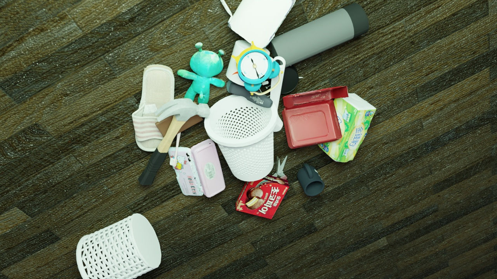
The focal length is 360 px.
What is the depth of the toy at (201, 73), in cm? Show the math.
Edges: (201, 42), (201, 103)
Real span across the line of sight ≈ 15.9 cm
Span in pixels = 103 − 42 = 61 px
Depth = focal length × real span ÷ span in pixels = 360 × 15.9 ÷ 61 = 93.8 cm
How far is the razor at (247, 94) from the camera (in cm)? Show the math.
Edges: (226, 85), (272, 104)
Real span across the line of sight ≈ 13.4 cm
Span in pixels = √((272 − 226)² + (104 − 85)²) = 50 px
Depth = focal length × real span ÷ span in pixels = 360 × 13.4 ÷ 50 = 96.5 cm
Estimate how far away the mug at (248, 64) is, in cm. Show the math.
Edges: (252, 43), (238, 84)
Real span across the line of sight ≈ 11.3 cm
Span in pixels = √((252 − 238)² + (84 − 43)²) = 43 px
Depth = focal length × real span ÷ span in pixels = 360 × 11.3 ÷ 43 = 94.6 cm
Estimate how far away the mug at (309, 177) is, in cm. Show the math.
Edges: (304, 164), (321, 192)
Real span across the line of sight ≈ 11.2 cm
Span in pixels = √((321 − 304)² + (192 − 164)²) = 33 px
Depth = focal length × real span ÷ span in pixels = 360 × 11.2 ÷ 33 = 122.2 cm
